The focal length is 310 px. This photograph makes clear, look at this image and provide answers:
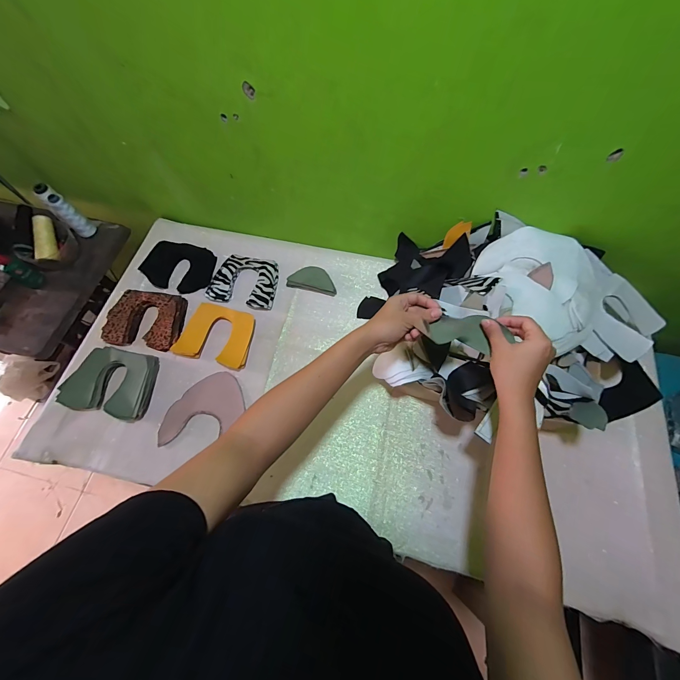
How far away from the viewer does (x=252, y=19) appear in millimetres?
412

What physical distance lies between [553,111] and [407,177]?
219 millimetres

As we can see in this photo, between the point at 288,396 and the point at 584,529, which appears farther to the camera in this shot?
the point at 584,529

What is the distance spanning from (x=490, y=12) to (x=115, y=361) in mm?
825

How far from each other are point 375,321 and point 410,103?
32.8 cm

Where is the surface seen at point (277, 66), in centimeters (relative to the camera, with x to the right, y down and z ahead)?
(-9.2, -40.4, 45.4)

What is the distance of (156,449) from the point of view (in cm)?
59.2

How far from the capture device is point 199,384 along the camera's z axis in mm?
643

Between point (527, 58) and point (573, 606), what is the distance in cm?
80.6

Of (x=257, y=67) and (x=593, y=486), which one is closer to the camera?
(x=257, y=67)

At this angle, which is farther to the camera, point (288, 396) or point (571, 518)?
point (571, 518)

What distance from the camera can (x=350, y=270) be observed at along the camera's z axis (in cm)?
75.7

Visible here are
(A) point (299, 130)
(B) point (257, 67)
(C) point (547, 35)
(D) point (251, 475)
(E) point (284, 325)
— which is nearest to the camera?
(D) point (251, 475)

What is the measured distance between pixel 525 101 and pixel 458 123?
0.09 metres

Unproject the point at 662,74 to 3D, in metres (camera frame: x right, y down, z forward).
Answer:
(0.382, -0.314, 0.365)

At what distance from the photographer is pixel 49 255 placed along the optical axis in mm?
751

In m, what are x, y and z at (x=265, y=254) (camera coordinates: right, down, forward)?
(-0.192, -0.221, 0.796)

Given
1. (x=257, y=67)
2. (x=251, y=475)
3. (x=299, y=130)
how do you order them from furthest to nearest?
(x=299, y=130) → (x=257, y=67) → (x=251, y=475)

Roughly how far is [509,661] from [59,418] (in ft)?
2.60

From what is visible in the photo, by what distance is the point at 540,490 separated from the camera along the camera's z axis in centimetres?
34.3

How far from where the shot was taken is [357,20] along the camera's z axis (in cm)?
38.7

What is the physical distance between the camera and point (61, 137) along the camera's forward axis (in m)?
0.70

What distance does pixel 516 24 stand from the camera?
358 millimetres
